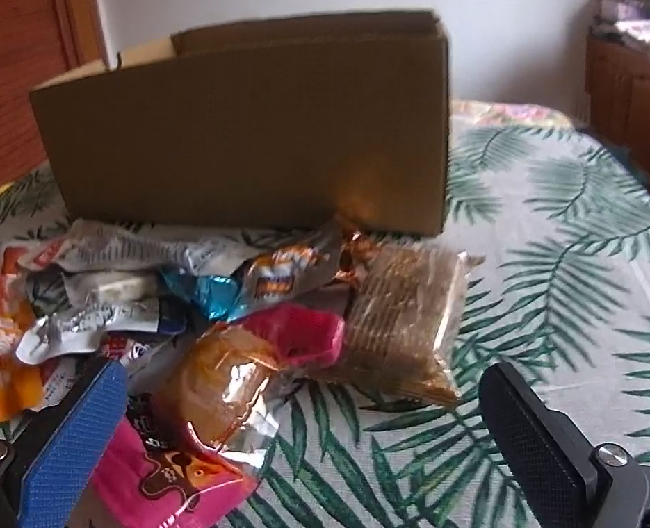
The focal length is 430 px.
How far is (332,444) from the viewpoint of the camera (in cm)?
14.4

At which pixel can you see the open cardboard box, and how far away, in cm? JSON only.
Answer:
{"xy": [261, 139], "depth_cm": 22.8}

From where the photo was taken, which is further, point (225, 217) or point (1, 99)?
point (1, 99)

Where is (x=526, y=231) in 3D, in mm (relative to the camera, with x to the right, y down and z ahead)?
(124, -19, 243)

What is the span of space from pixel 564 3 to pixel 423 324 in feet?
7.21

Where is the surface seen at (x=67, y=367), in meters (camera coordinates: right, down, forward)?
(-0.119, 0.050, 0.170)

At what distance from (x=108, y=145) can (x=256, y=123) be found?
0.11m

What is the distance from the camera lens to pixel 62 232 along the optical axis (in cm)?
29.1

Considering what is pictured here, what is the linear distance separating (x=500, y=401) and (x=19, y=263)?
0.934ft

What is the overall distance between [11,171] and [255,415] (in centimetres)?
112.0

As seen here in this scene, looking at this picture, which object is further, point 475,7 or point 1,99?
point 475,7

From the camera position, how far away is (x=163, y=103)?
222 mm

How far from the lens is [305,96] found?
0.680 ft

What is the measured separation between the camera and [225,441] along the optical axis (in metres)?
0.13

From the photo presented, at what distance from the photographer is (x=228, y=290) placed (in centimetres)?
18.2

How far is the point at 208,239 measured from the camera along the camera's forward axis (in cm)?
26.1

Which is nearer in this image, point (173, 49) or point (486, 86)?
point (173, 49)

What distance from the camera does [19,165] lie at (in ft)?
2.96

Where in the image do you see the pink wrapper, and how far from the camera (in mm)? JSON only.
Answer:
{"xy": [170, 480], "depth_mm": 112}
